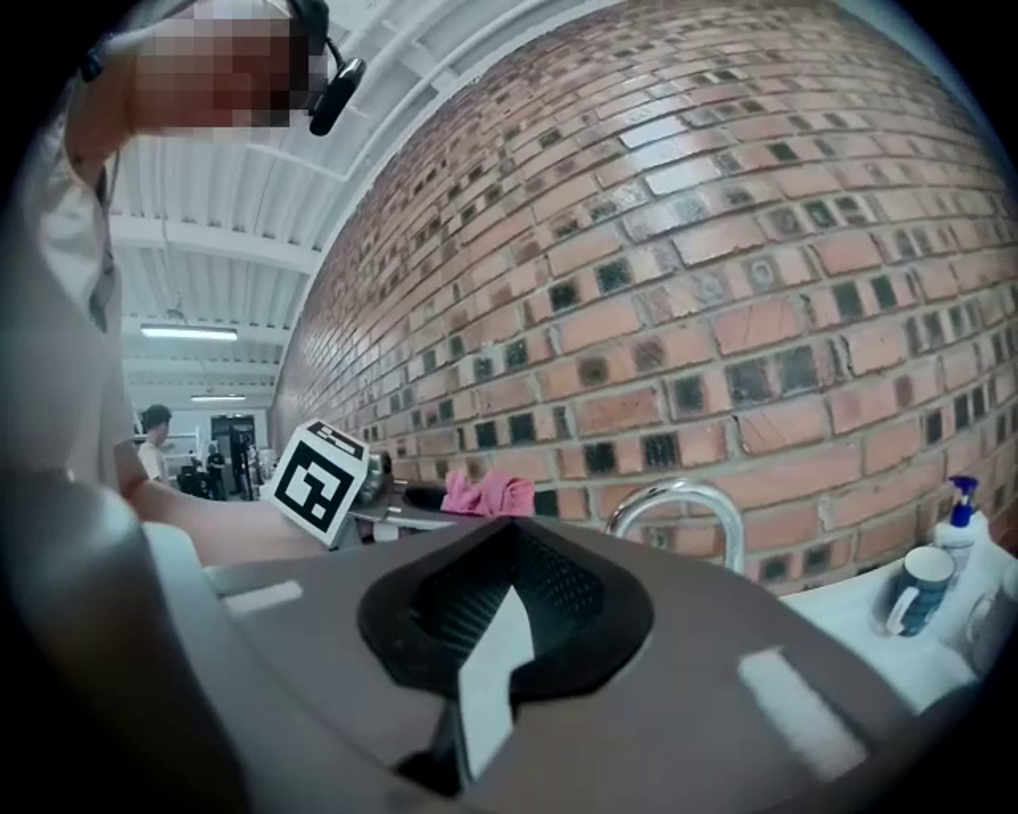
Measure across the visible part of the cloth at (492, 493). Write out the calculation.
Real size ≈ 8.0 cm
Edges: (447, 493), (533, 493)
Apparent size = 533 − 447 = 86 px
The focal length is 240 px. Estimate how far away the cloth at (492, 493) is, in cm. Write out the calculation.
Depth = focal length × real size ÷ apparent size = 240 × 8.0 ÷ 86 = 22.3 cm
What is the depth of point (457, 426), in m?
0.471
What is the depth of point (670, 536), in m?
0.254
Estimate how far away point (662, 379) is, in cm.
26.6
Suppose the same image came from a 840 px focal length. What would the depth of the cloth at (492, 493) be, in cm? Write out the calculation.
Depth = focal length × real size ÷ apparent size = 840 × 8.0 ÷ 86 = 78.1 cm
